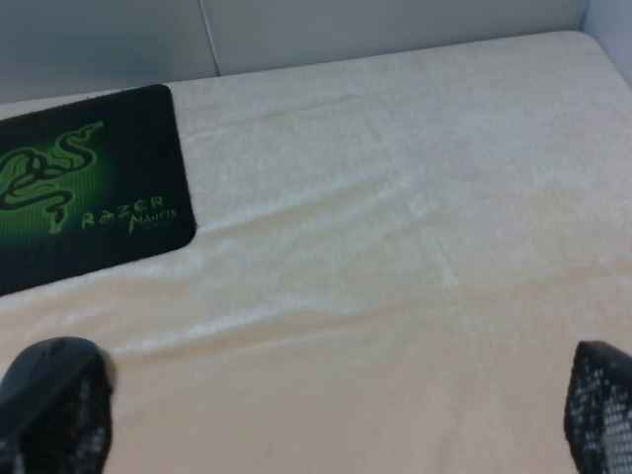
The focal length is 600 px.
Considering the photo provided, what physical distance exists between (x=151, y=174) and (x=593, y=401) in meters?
0.503

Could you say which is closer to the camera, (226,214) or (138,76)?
(226,214)

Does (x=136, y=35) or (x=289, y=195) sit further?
(x=136, y=35)

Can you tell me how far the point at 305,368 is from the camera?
41.3 cm

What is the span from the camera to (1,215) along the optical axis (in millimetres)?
544

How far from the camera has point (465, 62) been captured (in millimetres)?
640

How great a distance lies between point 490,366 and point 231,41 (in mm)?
428

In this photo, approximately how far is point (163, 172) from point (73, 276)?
130 millimetres

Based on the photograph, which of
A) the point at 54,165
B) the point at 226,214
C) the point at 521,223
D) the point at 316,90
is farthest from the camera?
the point at 316,90

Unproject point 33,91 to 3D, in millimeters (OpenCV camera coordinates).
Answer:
(-308, -159, 658)

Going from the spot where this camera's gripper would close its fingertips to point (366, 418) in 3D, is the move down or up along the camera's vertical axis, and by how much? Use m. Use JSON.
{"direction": "down", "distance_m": 0.085}

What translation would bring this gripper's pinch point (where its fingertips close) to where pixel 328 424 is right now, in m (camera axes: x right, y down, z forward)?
(0.004, 0.089, 0.266)

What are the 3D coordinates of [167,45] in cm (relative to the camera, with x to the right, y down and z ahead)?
(-15.7, -20.1, 63.4)

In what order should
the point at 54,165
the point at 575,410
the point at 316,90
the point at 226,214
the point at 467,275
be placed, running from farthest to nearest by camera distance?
the point at 316,90 > the point at 54,165 > the point at 226,214 > the point at 467,275 > the point at 575,410

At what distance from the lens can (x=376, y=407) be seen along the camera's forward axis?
390mm

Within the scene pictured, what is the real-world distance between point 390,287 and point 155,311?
7.05 inches

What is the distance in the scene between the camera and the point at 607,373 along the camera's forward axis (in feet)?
0.351

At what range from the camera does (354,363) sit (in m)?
0.412

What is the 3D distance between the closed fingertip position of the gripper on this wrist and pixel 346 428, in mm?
278

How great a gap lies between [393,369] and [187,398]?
0.461ft

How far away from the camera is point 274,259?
1.580 ft

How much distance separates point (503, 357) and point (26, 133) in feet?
1.678

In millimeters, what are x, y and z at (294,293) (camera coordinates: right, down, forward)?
(-18, 42, 456)

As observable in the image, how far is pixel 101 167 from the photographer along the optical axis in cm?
57.6

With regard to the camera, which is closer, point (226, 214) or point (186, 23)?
point (226, 214)

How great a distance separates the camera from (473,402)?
385 millimetres

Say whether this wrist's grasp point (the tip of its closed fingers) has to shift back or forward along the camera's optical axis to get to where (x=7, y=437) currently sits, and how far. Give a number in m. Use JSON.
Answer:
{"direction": "back", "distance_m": 0.028}
